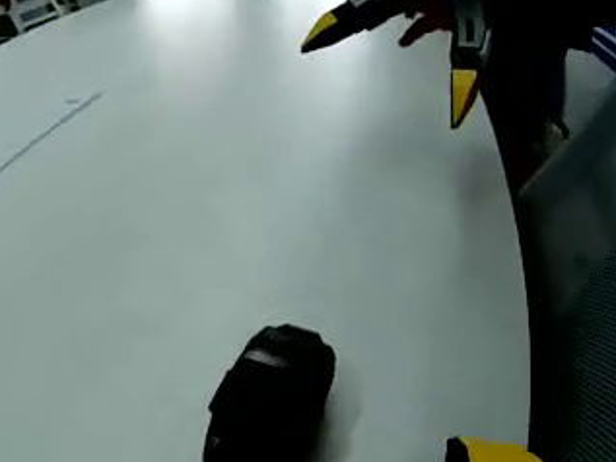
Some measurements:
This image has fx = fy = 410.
**Question:** Tell me if the tape measure at pixel (271, 408) is beyond 0.3 metres from the camera. Answer yes or no.
**Answer:** no

**Question:** Give me the depth of the surface at (541, 212). (Unit: m)
**Answer:** about 0.41 metres

**Question:** Compute the depth of the surface at (360, 212) in camera coordinates. (Unit: m)
**Answer:** about 0.38 metres

